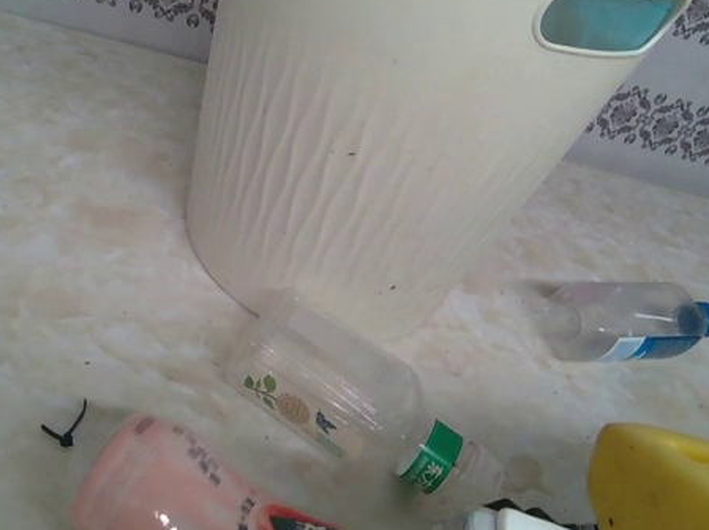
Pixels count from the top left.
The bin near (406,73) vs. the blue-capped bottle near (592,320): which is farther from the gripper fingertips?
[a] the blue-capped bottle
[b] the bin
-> [a]
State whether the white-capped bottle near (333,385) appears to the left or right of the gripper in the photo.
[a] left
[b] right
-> [b]
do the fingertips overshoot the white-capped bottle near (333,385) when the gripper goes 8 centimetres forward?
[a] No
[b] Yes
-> [a]
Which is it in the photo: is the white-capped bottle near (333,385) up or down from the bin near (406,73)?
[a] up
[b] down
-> [b]
